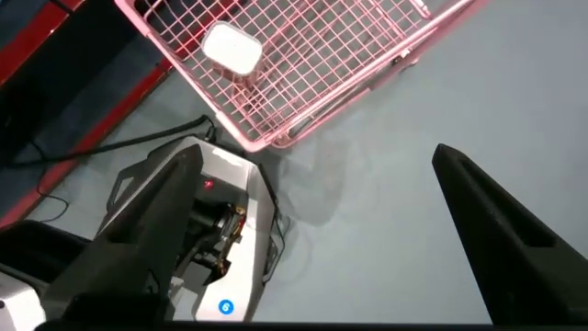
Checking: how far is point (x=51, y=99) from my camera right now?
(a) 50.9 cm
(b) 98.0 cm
(b)
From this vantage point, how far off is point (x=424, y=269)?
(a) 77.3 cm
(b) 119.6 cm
(b)
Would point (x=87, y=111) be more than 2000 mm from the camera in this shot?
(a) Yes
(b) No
(b)
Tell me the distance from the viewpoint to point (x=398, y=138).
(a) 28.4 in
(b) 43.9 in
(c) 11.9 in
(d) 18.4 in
(b)
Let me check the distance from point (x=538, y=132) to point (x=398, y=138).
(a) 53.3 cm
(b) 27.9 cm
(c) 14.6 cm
(a)
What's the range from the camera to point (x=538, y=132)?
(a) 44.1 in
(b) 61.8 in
(a)
